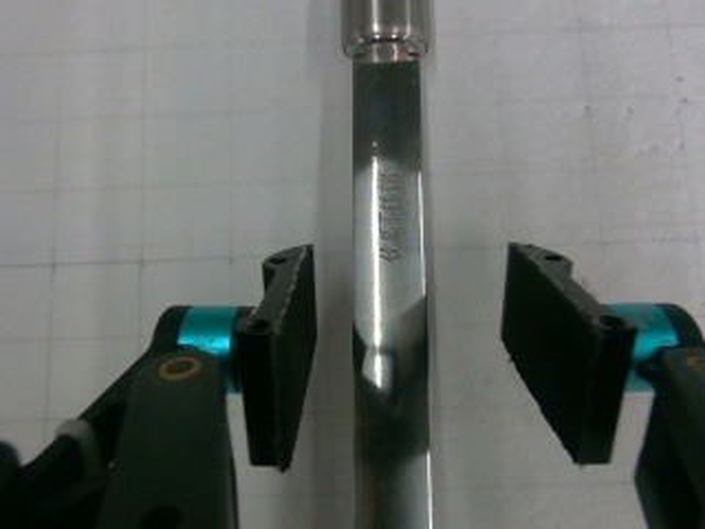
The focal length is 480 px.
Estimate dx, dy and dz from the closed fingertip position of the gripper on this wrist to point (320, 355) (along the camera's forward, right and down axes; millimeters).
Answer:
(8, -19, 17)

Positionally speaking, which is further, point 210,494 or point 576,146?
point 576,146

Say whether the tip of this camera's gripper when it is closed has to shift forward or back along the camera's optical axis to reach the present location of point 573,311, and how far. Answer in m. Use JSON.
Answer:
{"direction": "back", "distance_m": 0.040}

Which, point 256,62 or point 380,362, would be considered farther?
point 256,62

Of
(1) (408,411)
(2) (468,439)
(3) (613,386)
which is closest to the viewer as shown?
(3) (613,386)

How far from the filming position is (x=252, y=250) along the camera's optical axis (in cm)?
12.4

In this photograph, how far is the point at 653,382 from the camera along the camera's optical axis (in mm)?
70

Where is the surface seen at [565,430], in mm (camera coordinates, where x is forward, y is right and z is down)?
(76, 34, 27)

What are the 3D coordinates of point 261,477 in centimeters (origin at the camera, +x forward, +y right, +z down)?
(11.8, -2.2, 5.2)

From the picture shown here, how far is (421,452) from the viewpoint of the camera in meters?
0.092

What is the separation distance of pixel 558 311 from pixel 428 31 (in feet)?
0.262

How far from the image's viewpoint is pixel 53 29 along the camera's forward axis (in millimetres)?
134

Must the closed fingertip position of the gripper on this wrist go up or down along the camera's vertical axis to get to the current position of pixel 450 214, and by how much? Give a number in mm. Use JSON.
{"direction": "up", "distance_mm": 19}

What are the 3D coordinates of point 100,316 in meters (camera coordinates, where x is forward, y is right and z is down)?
(0.124, -0.065, 0.013)

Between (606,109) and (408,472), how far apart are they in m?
0.105

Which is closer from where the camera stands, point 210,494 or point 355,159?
point 210,494

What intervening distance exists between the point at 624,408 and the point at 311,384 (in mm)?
71

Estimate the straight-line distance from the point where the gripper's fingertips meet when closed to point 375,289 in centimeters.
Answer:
0.6

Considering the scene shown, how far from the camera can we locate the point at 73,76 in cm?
13.2

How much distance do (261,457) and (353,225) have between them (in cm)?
6.1

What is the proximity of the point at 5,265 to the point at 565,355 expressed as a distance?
0.136 m

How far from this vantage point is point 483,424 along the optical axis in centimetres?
11.7

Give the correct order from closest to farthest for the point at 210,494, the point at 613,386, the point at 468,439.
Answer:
the point at 210,494 → the point at 613,386 → the point at 468,439

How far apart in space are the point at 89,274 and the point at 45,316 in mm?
15

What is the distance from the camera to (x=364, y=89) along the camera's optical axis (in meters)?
0.117

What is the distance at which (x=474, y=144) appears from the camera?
125mm

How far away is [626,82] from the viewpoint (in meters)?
0.126
